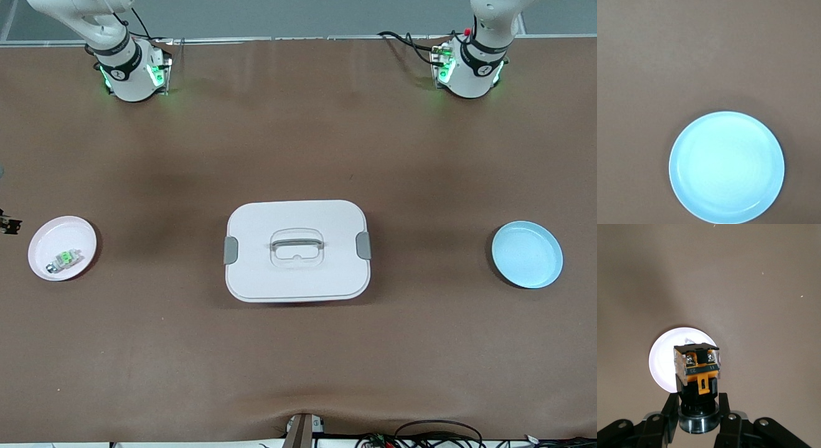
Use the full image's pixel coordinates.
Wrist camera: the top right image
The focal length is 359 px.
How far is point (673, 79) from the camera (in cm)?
58.1
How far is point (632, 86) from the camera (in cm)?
58.5
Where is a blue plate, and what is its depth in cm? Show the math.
Position in the image: (727, 167)
Edges: (685, 127), (767, 209)
Span in the image = √((767 - 685)² + (209 - 127)²) = 116 px
True span ≈ 18.8 cm
Distance = focal length × true span / span in the image = 359 × 18.8 / 116 = 58.2 cm
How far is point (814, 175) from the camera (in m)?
0.59
